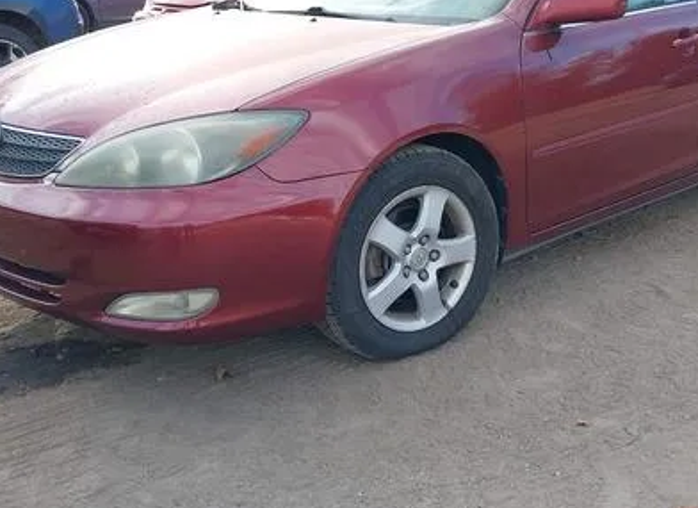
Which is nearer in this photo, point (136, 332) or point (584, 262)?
point (136, 332)

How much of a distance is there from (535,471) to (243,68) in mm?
1585

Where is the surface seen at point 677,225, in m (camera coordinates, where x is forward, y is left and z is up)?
(4.83, -1.65, 0.14)

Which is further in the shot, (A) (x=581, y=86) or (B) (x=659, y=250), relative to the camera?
(B) (x=659, y=250)

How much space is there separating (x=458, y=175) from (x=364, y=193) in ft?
1.34

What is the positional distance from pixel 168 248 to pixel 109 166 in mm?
315

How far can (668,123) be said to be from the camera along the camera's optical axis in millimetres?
4130

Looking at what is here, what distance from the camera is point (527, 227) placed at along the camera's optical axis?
3.69m

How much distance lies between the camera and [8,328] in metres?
3.78

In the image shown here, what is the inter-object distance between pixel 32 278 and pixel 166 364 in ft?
1.97

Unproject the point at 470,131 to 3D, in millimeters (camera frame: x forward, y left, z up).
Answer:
(3364, -422, 425)

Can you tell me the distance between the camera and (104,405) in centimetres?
324

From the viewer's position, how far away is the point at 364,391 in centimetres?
327

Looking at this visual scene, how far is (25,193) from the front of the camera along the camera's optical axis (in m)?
3.04

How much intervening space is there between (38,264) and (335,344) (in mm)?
1037

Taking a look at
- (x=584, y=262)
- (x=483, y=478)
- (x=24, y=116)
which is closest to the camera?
(x=483, y=478)

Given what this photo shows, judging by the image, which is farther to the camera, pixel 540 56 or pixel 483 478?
pixel 540 56

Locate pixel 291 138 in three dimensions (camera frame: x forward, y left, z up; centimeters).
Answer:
(298, 17, 35)

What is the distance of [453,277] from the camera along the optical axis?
354cm

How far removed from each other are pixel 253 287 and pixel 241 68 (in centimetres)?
77

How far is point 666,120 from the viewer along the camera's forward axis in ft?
13.5

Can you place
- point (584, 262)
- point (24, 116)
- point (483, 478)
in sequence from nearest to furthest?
point (483, 478)
point (24, 116)
point (584, 262)

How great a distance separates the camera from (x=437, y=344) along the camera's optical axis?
351 centimetres
